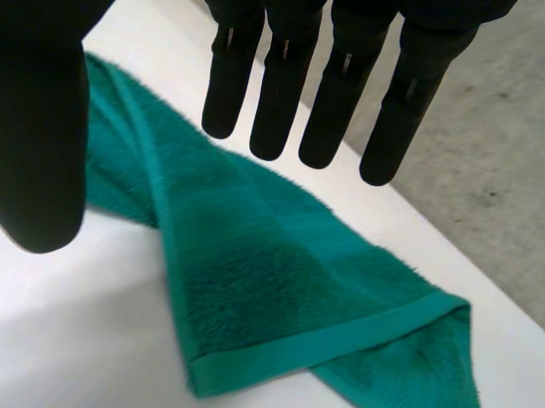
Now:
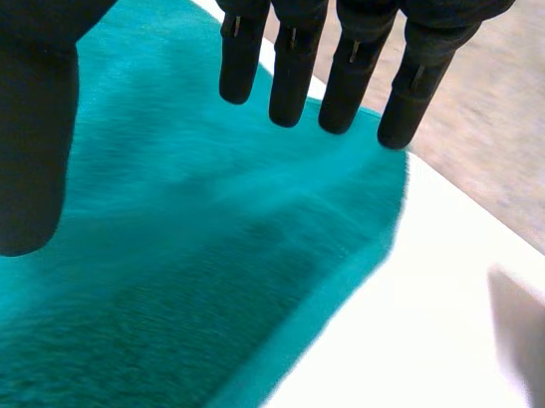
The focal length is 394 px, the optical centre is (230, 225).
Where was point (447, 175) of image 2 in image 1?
[518, 299]
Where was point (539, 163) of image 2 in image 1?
out of view
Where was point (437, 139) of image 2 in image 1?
[509, 260]
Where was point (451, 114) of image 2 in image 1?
[528, 237]
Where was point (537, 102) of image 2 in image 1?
out of view
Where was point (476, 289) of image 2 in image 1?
out of view
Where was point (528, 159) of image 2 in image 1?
out of view
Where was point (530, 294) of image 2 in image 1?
out of view
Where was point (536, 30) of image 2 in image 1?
out of view
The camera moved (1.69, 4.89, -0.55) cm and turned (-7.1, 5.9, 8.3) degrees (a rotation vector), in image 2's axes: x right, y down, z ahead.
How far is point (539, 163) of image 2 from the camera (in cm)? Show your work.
In image 1: out of view, so can't triangulate
Depth by eye ≈ 47.3 cm
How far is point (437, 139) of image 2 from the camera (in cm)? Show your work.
In image 1: (509, 260)
Lens distortion: small
Without the rotation = (509, 260) rotated by (7.1, -5.9, -8.3) degrees = (451, 175)
Parallax in y = 175 − 139 = 36 px
Pixels from centre = 175 − 225 = -50 px
Depth = (focal length × move down − pixels from centre × move ahead) ÷ parallax = (394 × 4.89 − (-50) × (-0.55)) ÷ 36 = (1926.66 − 27.5) ÷ 36 = 1899.16 ÷ 36 = 52.8 cm
